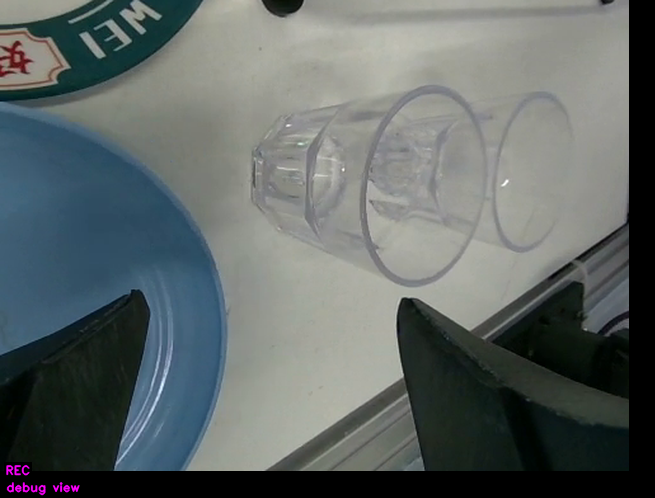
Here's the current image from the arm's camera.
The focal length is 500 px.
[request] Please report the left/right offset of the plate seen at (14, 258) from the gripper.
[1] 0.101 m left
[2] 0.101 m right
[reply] 1
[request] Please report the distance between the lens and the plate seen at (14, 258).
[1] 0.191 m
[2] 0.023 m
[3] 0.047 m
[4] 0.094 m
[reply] 1
